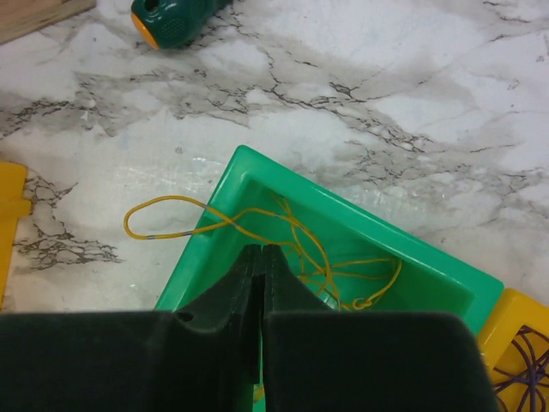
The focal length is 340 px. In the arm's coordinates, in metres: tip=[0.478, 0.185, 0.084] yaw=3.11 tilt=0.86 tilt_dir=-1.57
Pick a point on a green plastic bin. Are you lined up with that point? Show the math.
Green plastic bin: at (380, 239)
Spot straight below the gripper: (271, 238)
Error right in the image ≈ 0.048 m
Error up in the image ≈ 0.006 m
Image right, in the arm's axes = (cos(yaw), sin(yaw)) = (cos(3.11), sin(3.11)) = (-1.000, 0.032)
Image up, in the arm's axes = (-sin(yaw), cos(yaw)) = (-0.032, -1.000)
Move = error right × image right + error up × image up = 0.048 × (-1.000, 0.032) + 0.006 × (-0.032, -1.000) = (-0.048, -0.004) m
Target = tip + move = (0.478, 0.185) + (-0.048, -0.004) = (0.430, 0.181) m
Distance to move = √((-0.048)² + (-0.004)²) = 0.048 m
Lined up (within 0.02 m)? 0.048 ≥ 0.02, so no
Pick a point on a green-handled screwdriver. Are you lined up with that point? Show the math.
Green-handled screwdriver: at (168, 23)
Spot straight below the gripper: (271, 238)
Error right in the image ≈ -0.053 m
Error up in the image ≈ 0.120 m
Image right, in the arm's axes = (cos(yaw), sin(yaw)) = (cos(3.11), sin(3.11)) = (-1.000, 0.032)
Image up, in the arm's axes = (-sin(yaw), cos(yaw)) = (-0.032, -1.000)
Move = error right × image right + error up × image up = -0.053 × (-1.000, 0.032) + 0.120 × (-0.032, -1.000) = (0.049, -0.122) m
Target = tip + move = (0.478, 0.185) + (0.049, -0.122) = (0.527, 0.063) m
Distance to move = √(0.049² + (-0.122)²) = 0.131 m
Lined up (within 0.02 m)? 0.131 ≥ 0.02, so no
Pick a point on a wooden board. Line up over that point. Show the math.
Wooden board: at (23, 17)
Spot straight below the gripper: (271, 238)
Error right in the image ≈ -0.147 m
Error up in the image ≈ 0.135 m
Image right, in the arm's axes = (cos(yaw), sin(yaw)) = (cos(3.11), sin(3.11)) = (-1.000, 0.032)
Image up, in the arm's axes = (-sin(yaw), cos(yaw)) = (-0.032, -1.000)
Move = error right × image right + error up × image up = -0.147 × (-1.000, 0.032) + 0.135 × (-0.032, -1.000) = (0.143, -0.140) m
Target = tip + move = (0.478, 0.185) + (0.143, -0.140) = (0.621, 0.045) m
Distance to move = √(0.143² + (-0.140)²) = 0.200 m
Lined up before the move (within 0.02 m)? 0.200 ≥ 0.02, so no
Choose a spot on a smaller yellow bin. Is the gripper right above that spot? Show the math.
Smaller yellow bin: at (517, 324)
Spot straight below the gripper: (271, 238)
Error right in the image ≈ 0.101 m
Error up in the image ≈ -0.027 m
Image right, in the arm's axes = (cos(yaw), sin(yaw)) = (cos(3.11), sin(3.11)) = (-1.000, 0.032)
Image up, in the arm's axes = (-sin(yaw), cos(yaw)) = (-0.032, -1.000)
Move = error right × image right + error up × image up = 0.101 × (-1.000, 0.032) + (-0.027) × (-0.032, -1.000) = (-0.100, 0.030) m
Target = tip + move = (0.478, 0.185) + (-0.100, 0.030) = (0.378, 0.215) m
Distance to move = √((-0.100)² + 0.030²) = 0.104 m
Lined up (within 0.02 m)? 0.104 ≥ 0.02, so no
